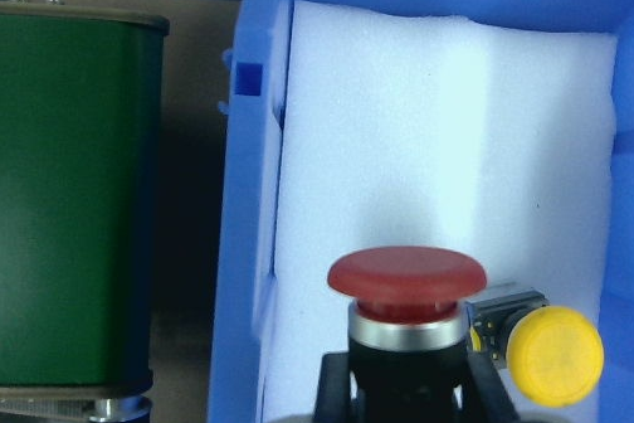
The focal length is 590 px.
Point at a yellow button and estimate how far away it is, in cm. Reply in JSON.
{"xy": [554, 353], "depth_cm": 22.0}
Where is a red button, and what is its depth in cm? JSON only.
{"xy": [400, 283], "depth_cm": 14.2}
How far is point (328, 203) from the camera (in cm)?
28.8
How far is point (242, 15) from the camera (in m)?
0.187
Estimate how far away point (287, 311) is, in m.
0.284
